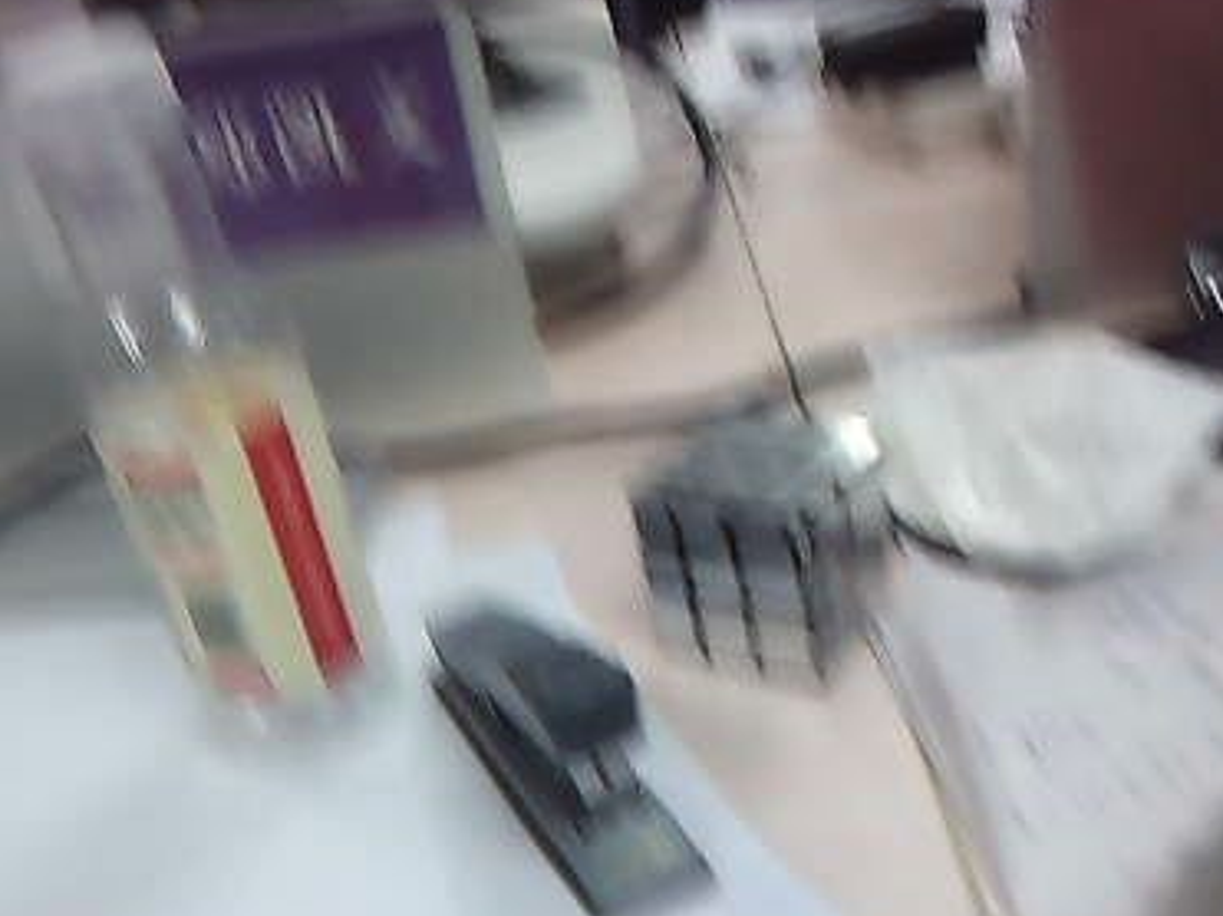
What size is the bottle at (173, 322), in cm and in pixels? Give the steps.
Real size ≈ 19.6 cm
Endpoints: (81, 28), (297, 713)
Apparent size = √((297 - 81)² + (713 - 28)²) = 718 px
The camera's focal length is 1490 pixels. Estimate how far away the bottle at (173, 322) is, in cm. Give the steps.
Depth = focal length · real size / apparent size = 1490 · 19.6 / 718 = 40.7 cm
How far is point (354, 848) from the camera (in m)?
0.425
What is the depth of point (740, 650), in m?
0.460
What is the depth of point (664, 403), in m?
0.633
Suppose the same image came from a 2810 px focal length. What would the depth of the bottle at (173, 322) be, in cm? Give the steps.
Depth = focal length · real size / apparent size = 2810 · 19.6 / 718 = 76.7 cm
